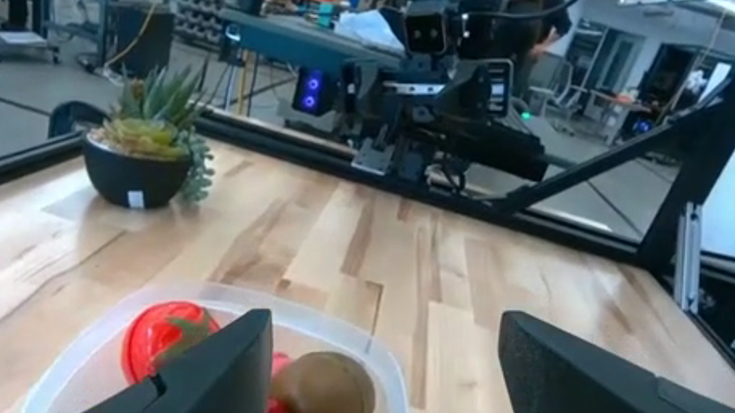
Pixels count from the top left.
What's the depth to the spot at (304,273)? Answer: ~464 millimetres
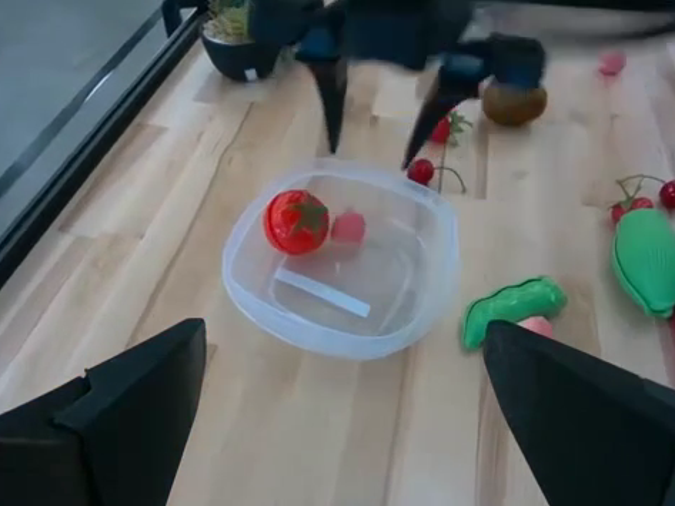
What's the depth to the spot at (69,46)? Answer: ~2365 millimetres
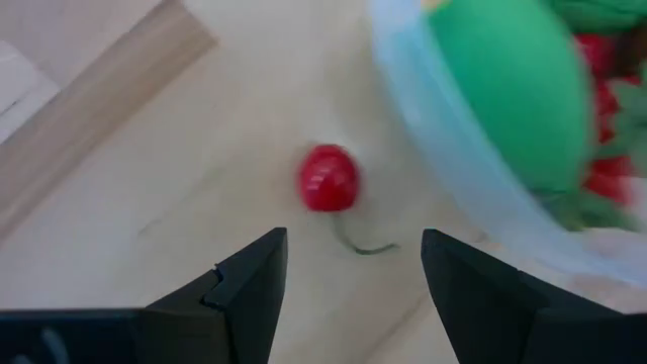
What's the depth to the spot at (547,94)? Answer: ~120 millimetres
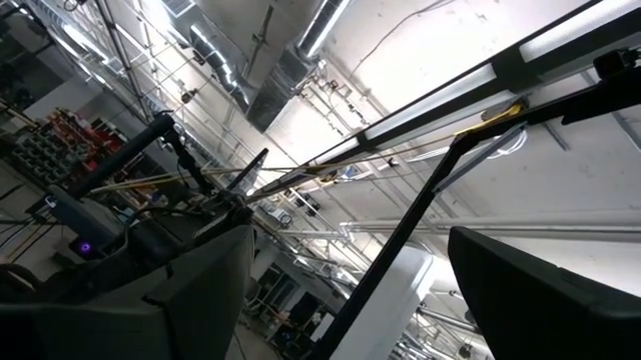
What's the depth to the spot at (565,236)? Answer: ~2313 millimetres
